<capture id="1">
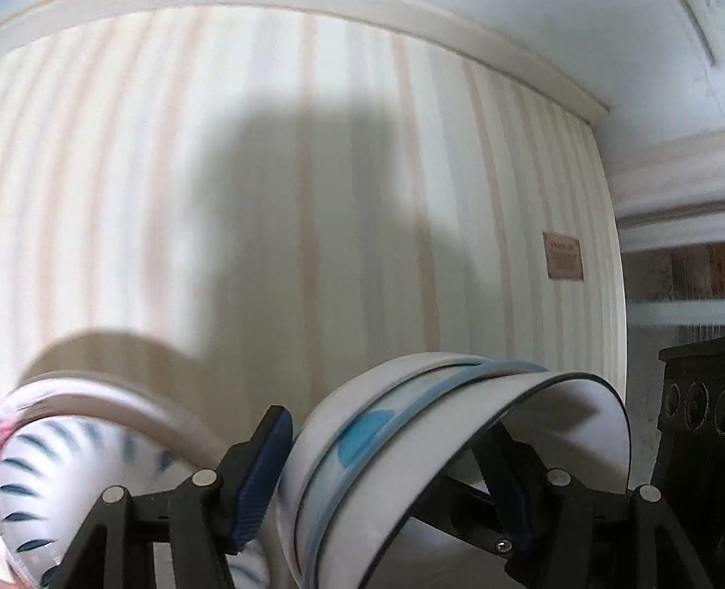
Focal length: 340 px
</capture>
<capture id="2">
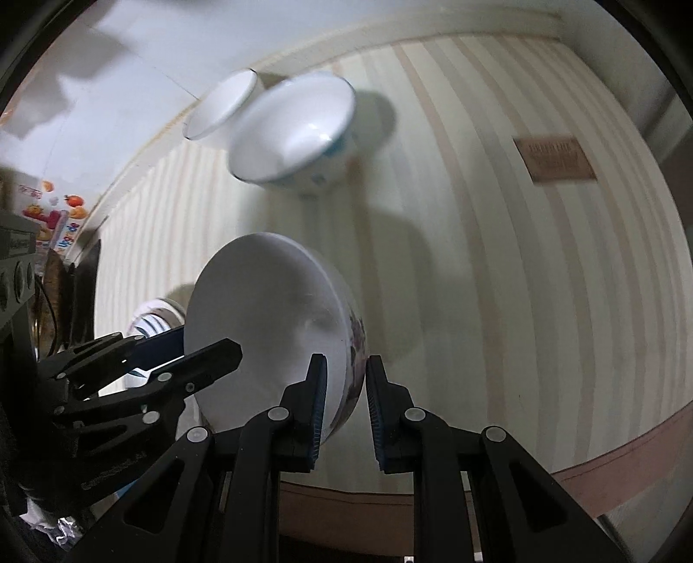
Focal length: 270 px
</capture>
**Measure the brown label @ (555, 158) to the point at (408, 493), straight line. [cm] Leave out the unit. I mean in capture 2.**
30.1

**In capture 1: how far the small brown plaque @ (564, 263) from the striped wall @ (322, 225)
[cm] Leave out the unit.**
26.1

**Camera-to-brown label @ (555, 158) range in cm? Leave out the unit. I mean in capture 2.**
15.2

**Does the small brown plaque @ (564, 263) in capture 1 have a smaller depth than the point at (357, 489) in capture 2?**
No

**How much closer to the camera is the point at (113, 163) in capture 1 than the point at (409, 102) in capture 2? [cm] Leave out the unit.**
4.4

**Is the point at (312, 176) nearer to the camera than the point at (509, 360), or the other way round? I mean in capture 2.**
point at (509, 360)

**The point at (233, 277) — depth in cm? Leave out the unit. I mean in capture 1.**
18.8

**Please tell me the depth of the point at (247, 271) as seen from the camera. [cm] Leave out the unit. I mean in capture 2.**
14.3

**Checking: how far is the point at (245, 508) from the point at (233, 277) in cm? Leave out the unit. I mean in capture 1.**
14.2

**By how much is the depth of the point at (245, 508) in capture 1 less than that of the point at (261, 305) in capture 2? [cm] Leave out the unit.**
8.7

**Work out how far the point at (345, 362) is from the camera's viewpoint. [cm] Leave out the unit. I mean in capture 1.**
21.0

